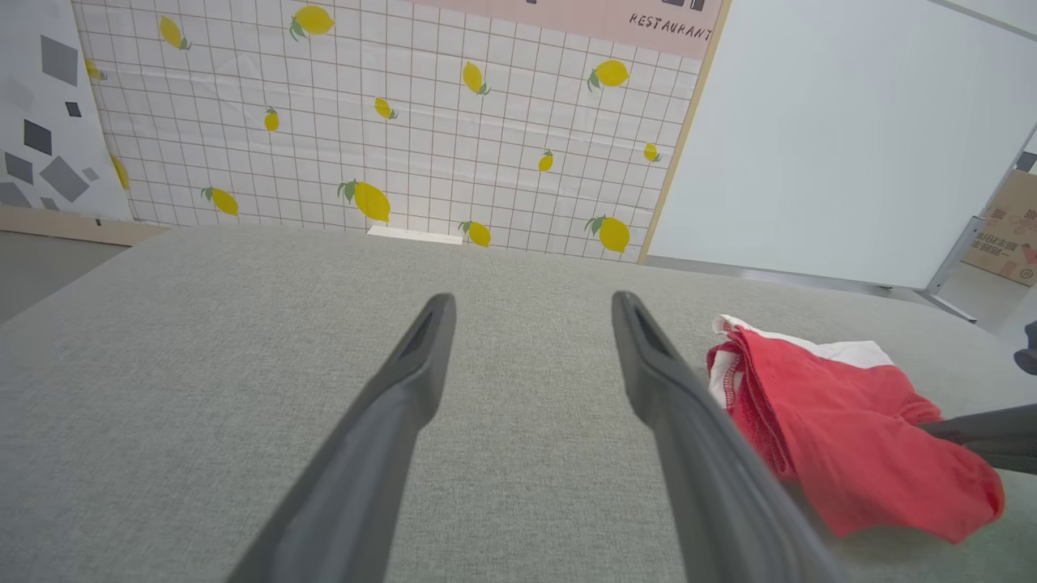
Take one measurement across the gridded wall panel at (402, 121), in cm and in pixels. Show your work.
True size ~ 124.8 cm
Edges: (95, 96), (677, 144)
Apparent size = sqrt((677 - 95)**2 + (144 - 96)**2) = 584 px
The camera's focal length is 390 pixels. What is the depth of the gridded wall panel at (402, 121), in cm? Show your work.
Distance = focal length * true size / apparent size = 390 * 124.8 / 584 = 83.3 cm
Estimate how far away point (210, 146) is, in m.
0.84
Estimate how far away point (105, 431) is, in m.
0.20
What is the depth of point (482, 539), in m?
0.18
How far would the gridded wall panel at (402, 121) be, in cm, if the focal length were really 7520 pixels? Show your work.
Distance = focal length * true size / apparent size = 7520 * 124.8 / 584 = 1607.0 cm
